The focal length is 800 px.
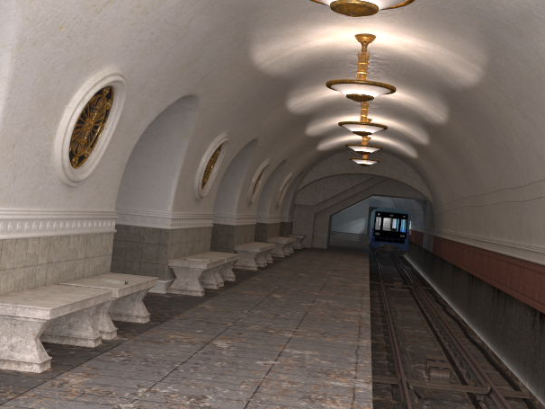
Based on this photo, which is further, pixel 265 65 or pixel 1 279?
pixel 265 65

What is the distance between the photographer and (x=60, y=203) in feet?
25.7

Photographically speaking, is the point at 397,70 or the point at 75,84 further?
the point at 397,70

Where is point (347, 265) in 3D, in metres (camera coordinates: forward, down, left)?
(22.94, 1.75, -2.16)

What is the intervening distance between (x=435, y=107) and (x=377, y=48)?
3.67 metres

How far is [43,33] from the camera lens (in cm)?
616

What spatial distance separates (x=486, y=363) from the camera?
1456cm

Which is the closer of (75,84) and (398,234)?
(75,84)

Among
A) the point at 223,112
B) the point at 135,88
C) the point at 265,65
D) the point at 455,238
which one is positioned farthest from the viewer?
the point at 455,238

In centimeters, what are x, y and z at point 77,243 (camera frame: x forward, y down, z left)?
(842, 40, 202)

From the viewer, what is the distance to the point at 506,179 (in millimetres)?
13886

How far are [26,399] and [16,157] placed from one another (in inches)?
83.8

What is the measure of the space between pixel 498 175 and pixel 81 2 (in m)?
10.1

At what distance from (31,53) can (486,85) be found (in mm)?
6954

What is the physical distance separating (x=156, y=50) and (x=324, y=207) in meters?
24.1

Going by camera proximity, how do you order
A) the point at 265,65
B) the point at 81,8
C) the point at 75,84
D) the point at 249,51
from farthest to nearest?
the point at 265,65
the point at 249,51
the point at 75,84
the point at 81,8

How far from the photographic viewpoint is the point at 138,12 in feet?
23.8

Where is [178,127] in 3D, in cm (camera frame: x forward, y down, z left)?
(1179, -114, 138)

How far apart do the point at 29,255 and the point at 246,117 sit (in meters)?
7.55

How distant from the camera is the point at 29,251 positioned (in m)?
7.23

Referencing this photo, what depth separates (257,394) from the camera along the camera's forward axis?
6203 mm

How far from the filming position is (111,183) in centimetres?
921

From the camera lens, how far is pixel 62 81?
22.8 ft
